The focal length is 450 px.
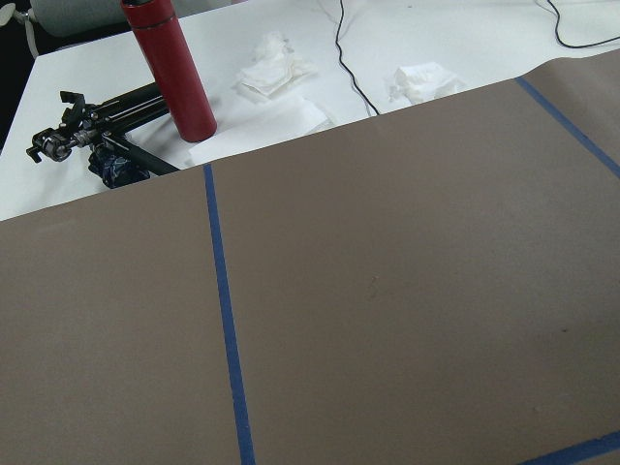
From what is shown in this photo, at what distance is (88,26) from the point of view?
1.782 m

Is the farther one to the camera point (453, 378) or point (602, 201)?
point (602, 201)

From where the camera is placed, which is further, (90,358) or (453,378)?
(90,358)

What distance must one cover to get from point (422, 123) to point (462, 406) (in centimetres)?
33.0

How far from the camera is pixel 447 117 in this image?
0.533 metres

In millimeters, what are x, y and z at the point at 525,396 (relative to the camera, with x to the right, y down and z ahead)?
(155, 117, 325)

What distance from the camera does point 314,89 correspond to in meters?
0.797

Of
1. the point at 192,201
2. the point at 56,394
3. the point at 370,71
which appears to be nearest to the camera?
the point at 56,394

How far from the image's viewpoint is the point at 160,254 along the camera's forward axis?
46.6 cm

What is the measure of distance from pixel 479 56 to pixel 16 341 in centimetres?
79.1

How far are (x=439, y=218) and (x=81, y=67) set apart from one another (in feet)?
2.950

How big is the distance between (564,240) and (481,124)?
0.177 metres

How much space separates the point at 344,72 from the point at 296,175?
0.394 meters

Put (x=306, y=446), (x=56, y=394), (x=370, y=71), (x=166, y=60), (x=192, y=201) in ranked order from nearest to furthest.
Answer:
(x=306, y=446)
(x=56, y=394)
(x=192, y=201)
(x=166, y=60)
(x=370, y=71)

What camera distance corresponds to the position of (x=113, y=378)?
0.384 meters

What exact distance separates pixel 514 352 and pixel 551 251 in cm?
10.7

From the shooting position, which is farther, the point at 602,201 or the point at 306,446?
the point at 602,201

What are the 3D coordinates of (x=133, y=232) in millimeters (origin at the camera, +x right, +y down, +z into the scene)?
(-193, -2, 490)

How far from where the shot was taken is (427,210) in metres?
0.449

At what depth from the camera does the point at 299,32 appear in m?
0.940

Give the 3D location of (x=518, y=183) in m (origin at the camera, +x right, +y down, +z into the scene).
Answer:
(0.209, -0.052, 0.453)

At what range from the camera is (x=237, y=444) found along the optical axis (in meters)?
0.335

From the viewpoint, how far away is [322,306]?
398 mm
